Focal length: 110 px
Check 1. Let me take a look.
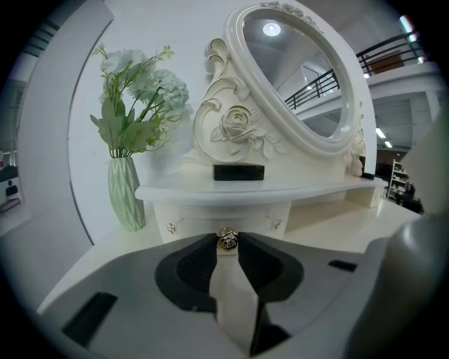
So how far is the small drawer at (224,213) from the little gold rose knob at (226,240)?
Straight line: 30 mm.
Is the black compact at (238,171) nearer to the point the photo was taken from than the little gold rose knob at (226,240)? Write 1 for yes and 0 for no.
0
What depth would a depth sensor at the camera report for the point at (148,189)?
The camera is 85 mm from the point at (148,189).
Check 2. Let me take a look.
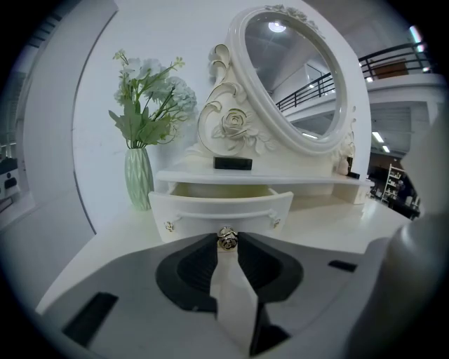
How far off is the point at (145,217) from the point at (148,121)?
177 mm or so.
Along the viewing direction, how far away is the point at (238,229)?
Roughly 109 mm.
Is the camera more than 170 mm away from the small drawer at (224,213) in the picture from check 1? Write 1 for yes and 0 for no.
0
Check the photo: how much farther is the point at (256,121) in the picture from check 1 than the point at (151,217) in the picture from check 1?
The point at (256,121) in the picture from check 1 sits 31 mm further back.
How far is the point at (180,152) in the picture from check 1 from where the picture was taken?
It's about 212 mm away.
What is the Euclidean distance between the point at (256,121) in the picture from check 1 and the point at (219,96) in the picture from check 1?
Roughly 90 mm.
